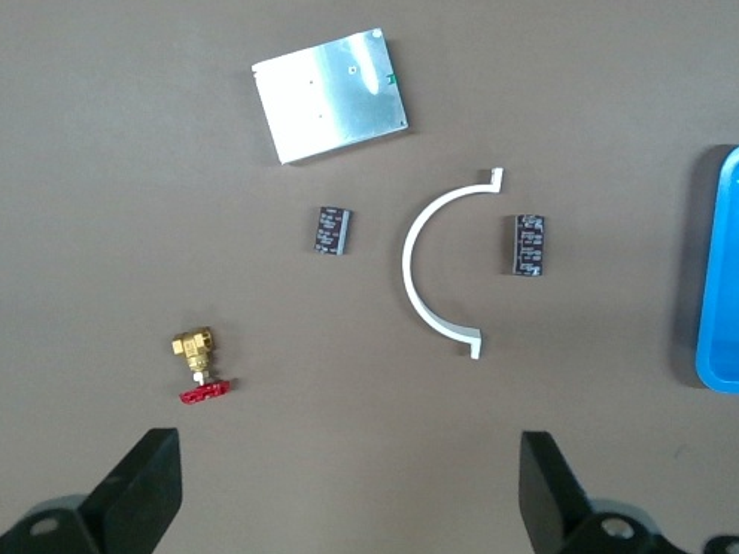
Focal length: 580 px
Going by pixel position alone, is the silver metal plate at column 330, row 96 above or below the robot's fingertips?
above

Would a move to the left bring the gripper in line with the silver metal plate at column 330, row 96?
yes

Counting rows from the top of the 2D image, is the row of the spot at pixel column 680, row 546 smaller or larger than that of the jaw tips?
larger

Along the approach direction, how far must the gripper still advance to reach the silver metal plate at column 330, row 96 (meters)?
~0.412m

